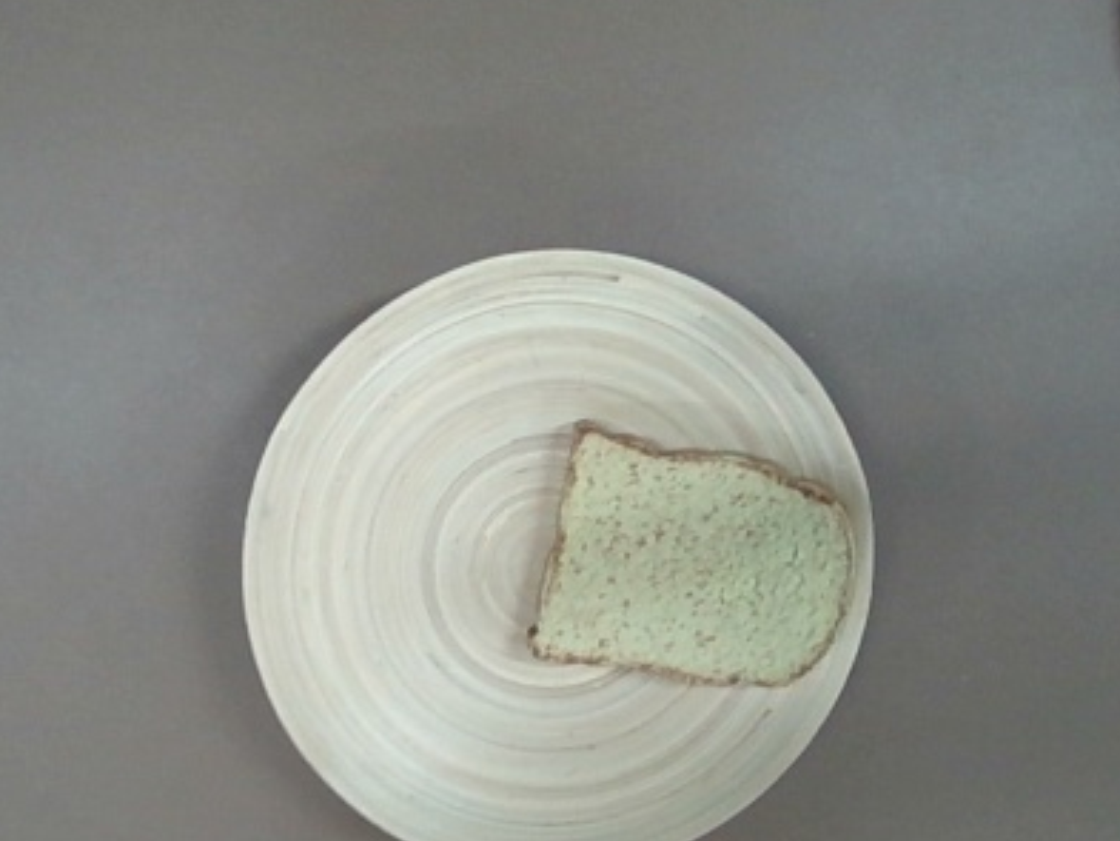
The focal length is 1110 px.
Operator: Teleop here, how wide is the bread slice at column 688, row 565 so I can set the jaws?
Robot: 5.5 in
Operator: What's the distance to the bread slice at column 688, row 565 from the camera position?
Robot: 20.9 in
